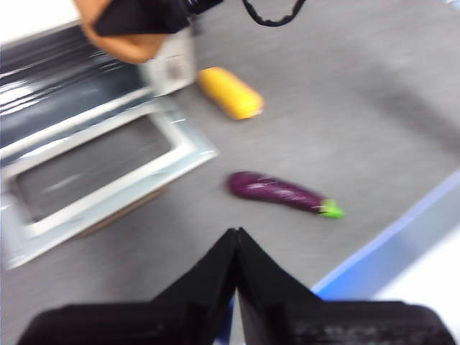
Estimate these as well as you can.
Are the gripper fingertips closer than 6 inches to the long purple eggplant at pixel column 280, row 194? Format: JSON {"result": false}
